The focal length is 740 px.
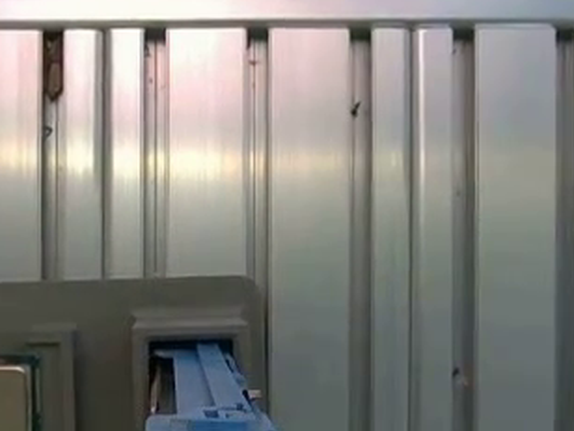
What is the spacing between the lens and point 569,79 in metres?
0.313

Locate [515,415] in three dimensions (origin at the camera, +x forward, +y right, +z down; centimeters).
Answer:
(30.0, 8.7, 7.8)

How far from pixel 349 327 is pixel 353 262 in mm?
25

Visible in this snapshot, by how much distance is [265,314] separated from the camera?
289 mm

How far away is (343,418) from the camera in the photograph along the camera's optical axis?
290mm

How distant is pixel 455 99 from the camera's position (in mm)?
307

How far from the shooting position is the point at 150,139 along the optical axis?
28.6 centimetres

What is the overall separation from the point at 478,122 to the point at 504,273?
59 millimetres

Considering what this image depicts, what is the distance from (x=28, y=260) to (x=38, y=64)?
0.252ft

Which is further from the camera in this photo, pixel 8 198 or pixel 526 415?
pixel 526 415

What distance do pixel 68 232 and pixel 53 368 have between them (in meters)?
0.053

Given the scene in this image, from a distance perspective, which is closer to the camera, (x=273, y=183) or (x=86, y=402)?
(x=86, y=402)

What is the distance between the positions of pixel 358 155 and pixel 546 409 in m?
0.122

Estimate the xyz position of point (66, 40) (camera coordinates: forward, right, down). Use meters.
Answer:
(0.282, -0.086, -0.069)

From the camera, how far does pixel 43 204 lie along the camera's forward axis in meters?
0.279

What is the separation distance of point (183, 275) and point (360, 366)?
0.078m

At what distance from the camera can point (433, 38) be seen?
0.303 m

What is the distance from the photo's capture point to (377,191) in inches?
11.71

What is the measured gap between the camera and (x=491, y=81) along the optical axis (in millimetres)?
306

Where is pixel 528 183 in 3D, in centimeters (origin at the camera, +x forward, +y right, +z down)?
(30.6, 9.2, -1.2)
